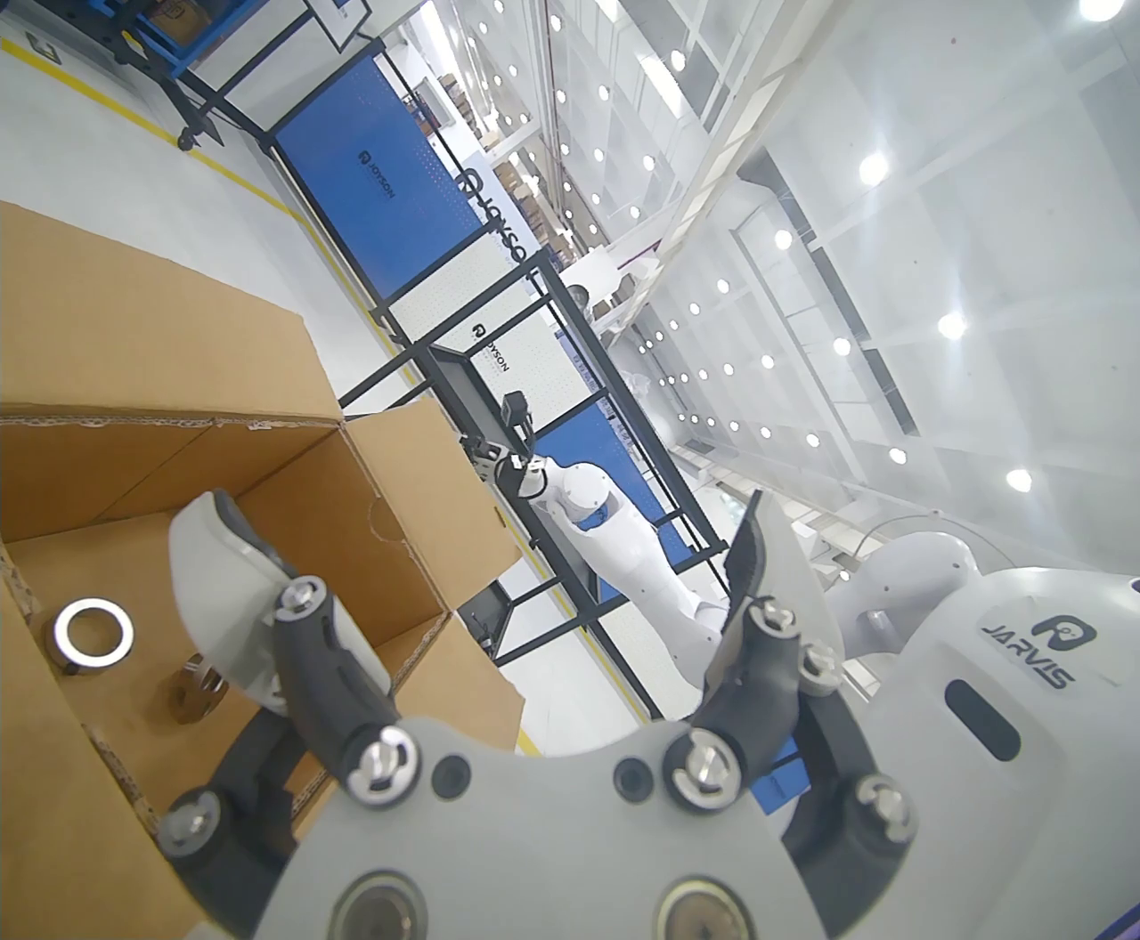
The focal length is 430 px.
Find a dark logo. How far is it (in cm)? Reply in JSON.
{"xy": [374, 171], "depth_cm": 281.5}
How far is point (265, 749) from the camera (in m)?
0.076
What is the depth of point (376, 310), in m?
2.946
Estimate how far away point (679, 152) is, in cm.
439.9
